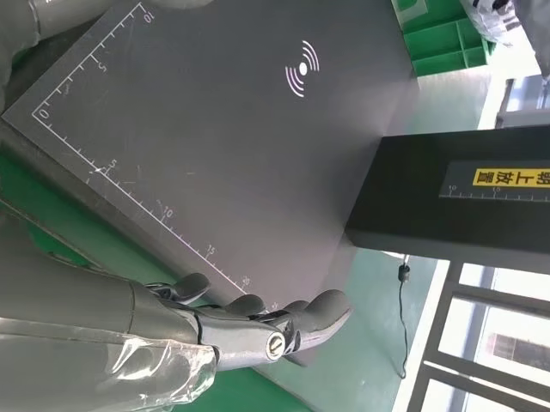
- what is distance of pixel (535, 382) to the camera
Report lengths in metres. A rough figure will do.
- 2.59 metres.
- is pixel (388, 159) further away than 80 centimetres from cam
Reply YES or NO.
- NO.
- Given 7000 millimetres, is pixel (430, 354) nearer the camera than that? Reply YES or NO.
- YES.
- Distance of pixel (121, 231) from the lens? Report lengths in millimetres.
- 231 millimetres.
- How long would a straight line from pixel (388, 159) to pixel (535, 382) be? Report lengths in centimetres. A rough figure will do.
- 297 centimetres.
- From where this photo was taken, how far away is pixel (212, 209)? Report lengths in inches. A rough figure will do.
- 11 inches.
